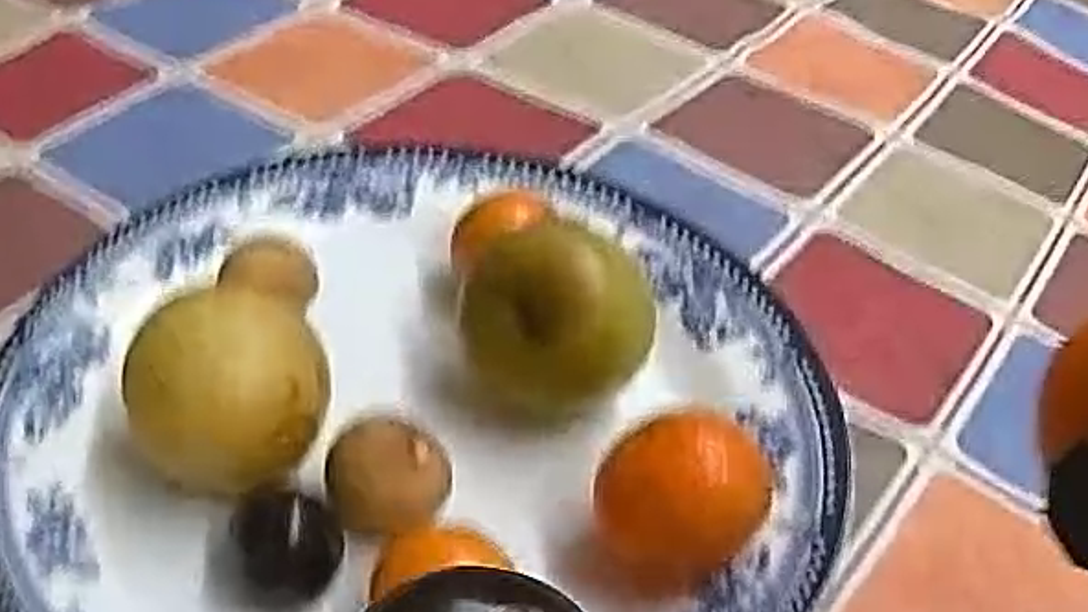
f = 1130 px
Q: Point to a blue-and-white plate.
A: (46, 419)
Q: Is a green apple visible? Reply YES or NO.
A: YES
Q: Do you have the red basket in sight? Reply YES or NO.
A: NO
